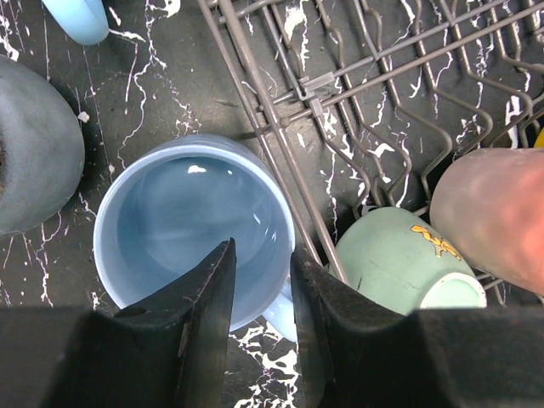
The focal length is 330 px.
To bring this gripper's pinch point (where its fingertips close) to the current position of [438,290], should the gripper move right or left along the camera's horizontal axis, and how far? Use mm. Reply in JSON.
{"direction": "right", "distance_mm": 94}

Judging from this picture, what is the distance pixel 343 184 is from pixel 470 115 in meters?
0.110

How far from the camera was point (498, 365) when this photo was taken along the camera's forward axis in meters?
0.030

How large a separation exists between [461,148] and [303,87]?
0.133 meters

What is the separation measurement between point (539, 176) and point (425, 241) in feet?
0.214

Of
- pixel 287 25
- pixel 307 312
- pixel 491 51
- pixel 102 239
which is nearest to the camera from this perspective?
pixel 307 312

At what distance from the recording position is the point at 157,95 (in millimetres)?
215

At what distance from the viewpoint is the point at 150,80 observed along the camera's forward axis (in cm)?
21.3

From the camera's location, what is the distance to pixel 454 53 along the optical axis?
0.237 metres

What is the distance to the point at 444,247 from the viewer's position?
0.195 m

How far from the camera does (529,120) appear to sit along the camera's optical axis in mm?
253

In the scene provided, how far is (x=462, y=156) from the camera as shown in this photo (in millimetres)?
234

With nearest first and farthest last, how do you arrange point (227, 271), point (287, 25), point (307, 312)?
point (307, 312) < point (227, 271) < point (287, 25)

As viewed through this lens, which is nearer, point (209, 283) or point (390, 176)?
point (209, 283)

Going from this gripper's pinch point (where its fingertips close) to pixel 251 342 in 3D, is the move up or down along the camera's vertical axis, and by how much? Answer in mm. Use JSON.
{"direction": "down", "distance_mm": 86}

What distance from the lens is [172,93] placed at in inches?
8.50

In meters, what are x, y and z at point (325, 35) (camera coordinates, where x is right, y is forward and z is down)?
(0.040, 0.222, -0.114)

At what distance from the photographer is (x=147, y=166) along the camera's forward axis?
143mm

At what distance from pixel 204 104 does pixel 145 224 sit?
0.091 metres

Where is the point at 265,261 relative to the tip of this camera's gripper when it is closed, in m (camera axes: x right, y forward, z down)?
(0.002, 0.025, 0.010)

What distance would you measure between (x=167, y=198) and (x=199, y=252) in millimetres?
34

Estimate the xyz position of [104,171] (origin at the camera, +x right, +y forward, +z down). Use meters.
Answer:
(-0.106, 0.219, -0.023)

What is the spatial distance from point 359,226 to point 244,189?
82 mm

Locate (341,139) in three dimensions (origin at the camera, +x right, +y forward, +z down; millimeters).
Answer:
(54, 237, -47)

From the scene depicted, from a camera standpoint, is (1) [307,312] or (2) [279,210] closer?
(1) [307,312]

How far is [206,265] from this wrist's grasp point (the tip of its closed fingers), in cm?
4.2
